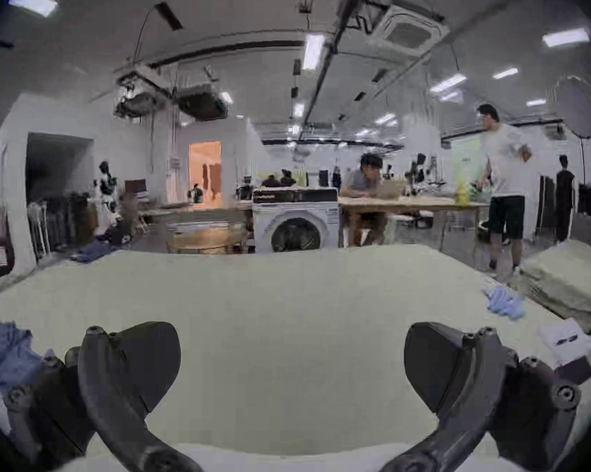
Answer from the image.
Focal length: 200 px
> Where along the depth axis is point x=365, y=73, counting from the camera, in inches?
221.0
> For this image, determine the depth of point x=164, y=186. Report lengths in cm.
500.8
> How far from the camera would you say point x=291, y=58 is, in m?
4.893
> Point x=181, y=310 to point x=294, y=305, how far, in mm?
299
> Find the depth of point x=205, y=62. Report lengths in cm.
438.5
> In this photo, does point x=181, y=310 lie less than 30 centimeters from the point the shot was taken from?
no
